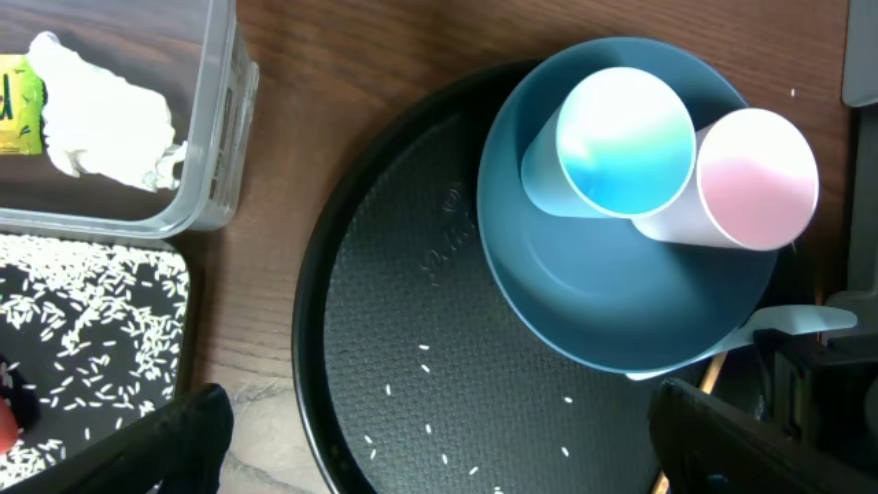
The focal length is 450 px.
Q: If the gripper moves right in the camera's view, relative to the light-blue cup at column 608, row 162 is it heading toward it or away from it?
A: Toward it.
Q: Reading the picture like a line of English text, which of the white tissue or the light-blue cup at column 608, row 162 would you reach first?
A: The white tissue.
Q: If a crop mistakenly cut the white tissue out of the photo, which half was removed, left or right?
A: Left.
Q: Relative to the pink cup at column 745, row 205, is a leftward gripper move in the camera view a move away from or toward it?
A: Away from.
